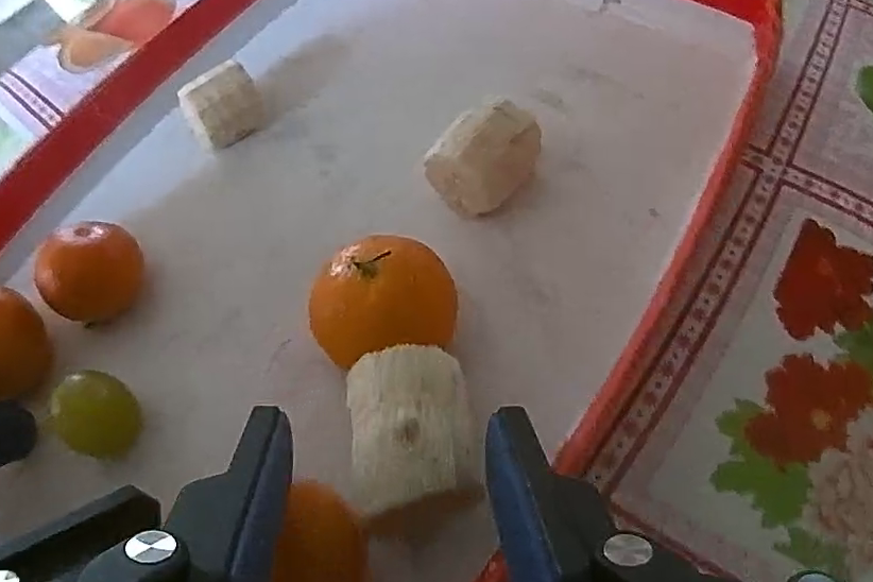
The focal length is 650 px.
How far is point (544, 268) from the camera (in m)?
0.174
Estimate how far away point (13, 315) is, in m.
0.173
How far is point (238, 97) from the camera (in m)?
0.214
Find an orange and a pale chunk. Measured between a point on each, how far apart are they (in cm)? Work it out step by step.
Orange: at (380, 296), depth ≈ 14.6 cm
Pale chunk: at (414, 431), depth ≈ 12.6 cm
Gap across the image ≈ 2.7 cm
Depth gap = 14.6 − 12.6 = 2.0 cm
Total distance = √(gap across the image² + depth gap²) = √(2.7² + 2.0²) = 3.4 cm
